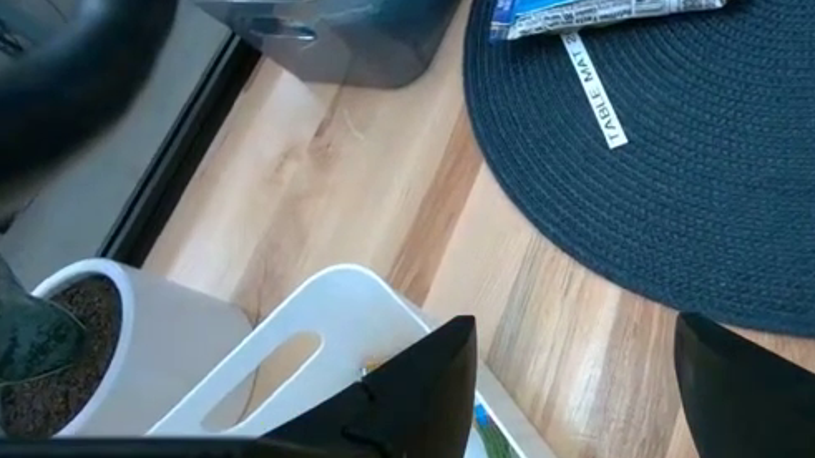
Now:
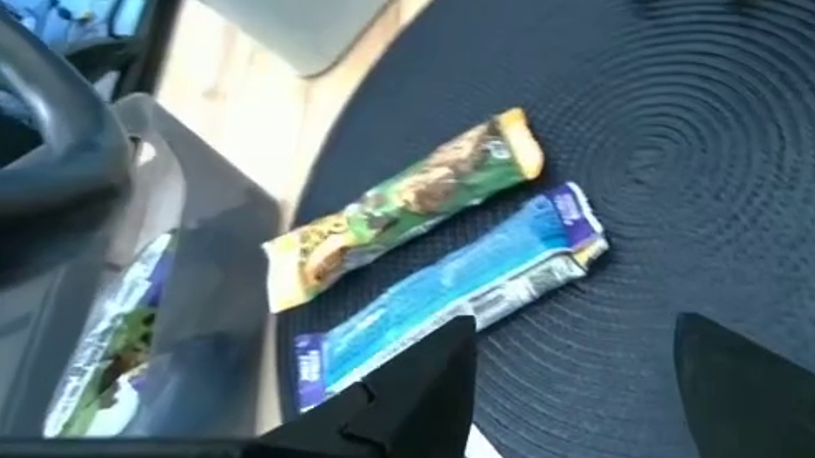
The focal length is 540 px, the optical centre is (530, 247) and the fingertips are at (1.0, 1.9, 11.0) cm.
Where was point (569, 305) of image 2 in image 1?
[698, 27]
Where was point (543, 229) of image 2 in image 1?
out of view
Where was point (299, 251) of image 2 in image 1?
out of view
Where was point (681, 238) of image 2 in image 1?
[802, 10]
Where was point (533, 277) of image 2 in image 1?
out of view
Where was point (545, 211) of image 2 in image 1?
out of view
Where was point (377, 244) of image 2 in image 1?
out of view
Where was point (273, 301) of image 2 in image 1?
out of view
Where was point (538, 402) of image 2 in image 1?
[645, 76]
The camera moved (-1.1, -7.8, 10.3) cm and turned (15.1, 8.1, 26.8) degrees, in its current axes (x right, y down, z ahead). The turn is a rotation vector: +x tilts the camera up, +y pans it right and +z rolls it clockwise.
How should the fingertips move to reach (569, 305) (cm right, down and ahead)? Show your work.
Match in image 1: (698, 27)
Lens distortion: small
With the camera's turn undone = (698, 27) rotated by (-15.1, -8.1, -26.8) degrees = (536, 149)
Disparity in y = 149 - 305 = -156 px
Pixels from centre = 149 - 247 = -98 px
Depth = (focal length · move down - pixels from centre · move ahead) / disparity = (540 · (-7.8) - (-98) · 10.3) / (-156) = (-4212 - (-1009.4)) / (-156) = -3202.6 / (-156) = 20.5 cm
Right of the camera = (x - centre x) · depth / focal length = (569 - 530) · 20.5 / 540 = 1.5 cm
Down from the camera = (y - centre y) · depth / focal length = (305 - 247) · 20.5 / 540 = 2.2 cm
From the fingertips = (right, down, depth) - fingertips = (1.5, 2.2, 20.5) - (1.0, 1.9, 11.0) = (0.5, 0.3, 9.5) cm
Is that point where the fingertips would close? no
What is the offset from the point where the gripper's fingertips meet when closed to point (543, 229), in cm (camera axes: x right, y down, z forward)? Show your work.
Match in image 1: out of view, so can't triangulate
Depth by eye ≈ 20.1 cm
Right of the camera = (x - centre x) · depth / focal length = (543 - 530) · 20.1 / 540 = 0.5 cm
Down from the camera = (y - centre y) · depth / focal length = (229 - 247) · 20.1 / 540 = -0.7 cm
From the fingertips = (right, down, depth) - fingertips = (0.5, -0.7, 20.1) - (1.0, 1.9, 11.0) = (-0.5, -2.6, 9.1) cm
Is that point where the fingertips would close? no
